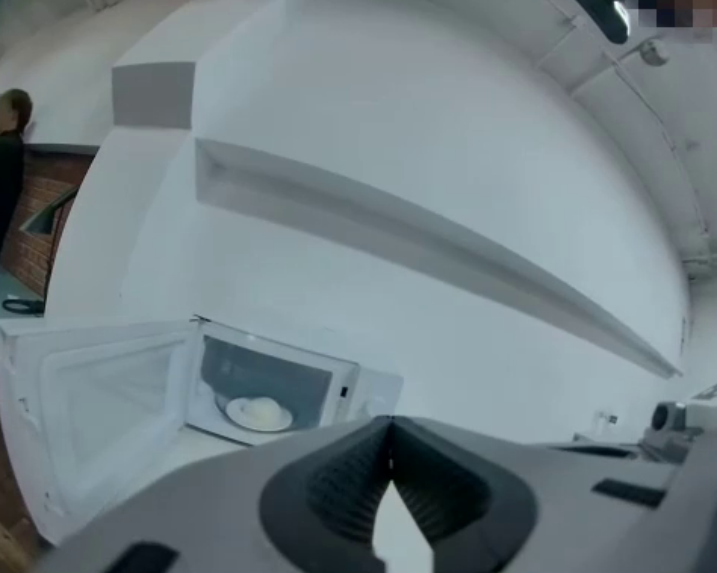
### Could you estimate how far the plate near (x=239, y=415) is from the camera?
About 17.7 in.

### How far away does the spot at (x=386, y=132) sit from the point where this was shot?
About 26.5 in.

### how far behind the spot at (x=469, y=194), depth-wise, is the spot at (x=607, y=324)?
About 8.2 in.

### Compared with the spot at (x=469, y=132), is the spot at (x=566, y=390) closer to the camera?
No.

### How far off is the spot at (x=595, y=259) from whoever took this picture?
About 31.3 in.

